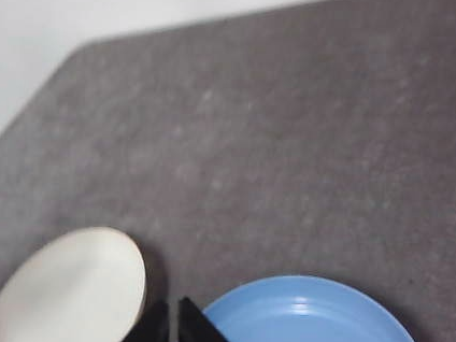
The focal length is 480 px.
1. Gripper needs to face the blue plate at x=316, y=337. What's the shift across and up/down?
11.5 cm right, 17.0 cm down
2. The white plate at x=70, y=302: left or right of the hand?
left
3. Along the viewing direction, how far away is the blue plate at x=316, y=337?
about 38.5 cm
4. How far must the jaws travel forward to reach the level of the white plate at x=70, y=302?
about 34.9 cm
